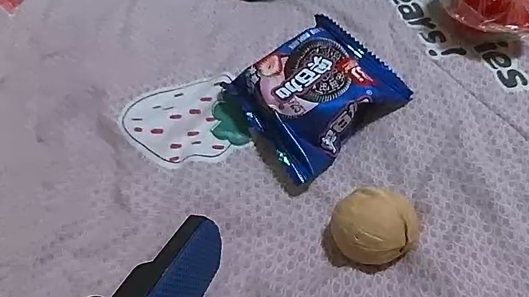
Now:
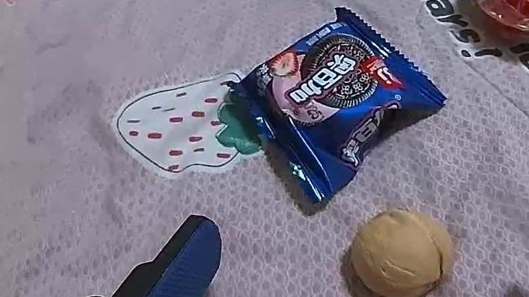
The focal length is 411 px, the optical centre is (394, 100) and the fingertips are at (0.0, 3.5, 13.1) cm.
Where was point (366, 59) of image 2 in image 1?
[342, 60]
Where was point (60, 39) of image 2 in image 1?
[61, 48]
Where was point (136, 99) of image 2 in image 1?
[138, 99]
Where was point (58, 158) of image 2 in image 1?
[66, 157]
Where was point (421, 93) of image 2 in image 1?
[391, 89]
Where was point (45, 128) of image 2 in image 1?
[52, 130]
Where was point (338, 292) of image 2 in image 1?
[319, 260]
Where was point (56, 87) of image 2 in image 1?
[59, 93]
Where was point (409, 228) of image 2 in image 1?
[379, 202]
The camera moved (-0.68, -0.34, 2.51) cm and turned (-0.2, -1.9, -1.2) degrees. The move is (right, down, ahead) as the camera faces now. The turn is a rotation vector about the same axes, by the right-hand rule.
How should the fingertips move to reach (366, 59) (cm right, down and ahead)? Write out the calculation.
Same point in image 1: (342, 60)
Lens distortion: small
Corrected for the turn = (342, 60) rotated by (0.2, 1.9, 1.2) degrees = (357, 58)
Shift in x = 357 - 366 = -9 px, too small to triangulate
Depth: about 17.9 cm
Right of the camera = (x - centre x) * depth / focal length = (366 - 394) * 17.9 / 411 = -1.2 cm
Down from the camera = (y - centre y) * depth / focal length = (59 - 100) * 17.9 / 411 = -1.8 cm
Offset = (right, down, depth) - fingertips = (-1.2, -1.8, 17.9) - (0.0, 3.5, 13.1) = (-1.2, -5.3, 4.8) cm
Between the fingers? no
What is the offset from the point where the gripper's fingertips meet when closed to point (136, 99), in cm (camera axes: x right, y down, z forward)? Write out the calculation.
Same point in image 1: (138, 99)
Lens distortion: too large to triangulate
Depth: about 17.2 cm
Right of the camera: about -12.6 cm
Down from the camera: about -0.1 cm
Offset = (right, down, depth) - fingertips = (-12.6, -0.1, 17.2) - (0.0, 3.5, 13.1) = (-12.6, -3.6, 4.1) cm
Between the fingers? no
